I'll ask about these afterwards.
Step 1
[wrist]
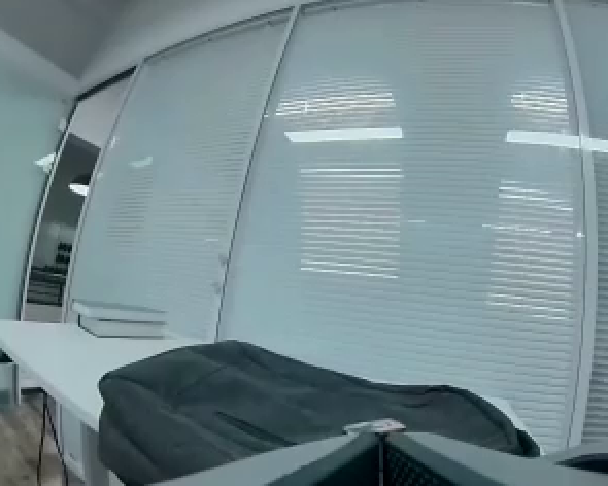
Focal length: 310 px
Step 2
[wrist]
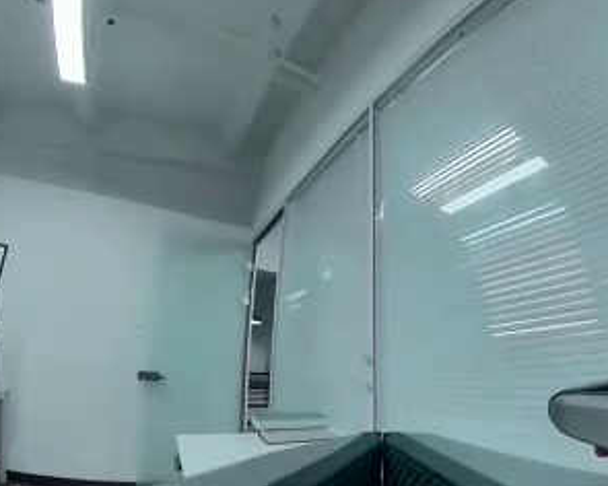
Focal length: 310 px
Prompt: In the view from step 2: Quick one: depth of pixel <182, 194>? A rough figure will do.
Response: 326 cm.

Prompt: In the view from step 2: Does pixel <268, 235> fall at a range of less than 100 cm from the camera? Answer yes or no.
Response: No.

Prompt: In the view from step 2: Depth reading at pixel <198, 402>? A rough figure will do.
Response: 259 cm.

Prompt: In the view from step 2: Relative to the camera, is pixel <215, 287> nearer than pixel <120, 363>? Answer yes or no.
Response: No.

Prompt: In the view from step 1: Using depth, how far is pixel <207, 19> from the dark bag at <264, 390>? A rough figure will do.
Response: 209 cm.

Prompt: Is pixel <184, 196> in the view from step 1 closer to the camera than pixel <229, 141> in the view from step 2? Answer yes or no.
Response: Yes.

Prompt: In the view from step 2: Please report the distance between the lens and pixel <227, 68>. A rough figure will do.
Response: 275 cm.

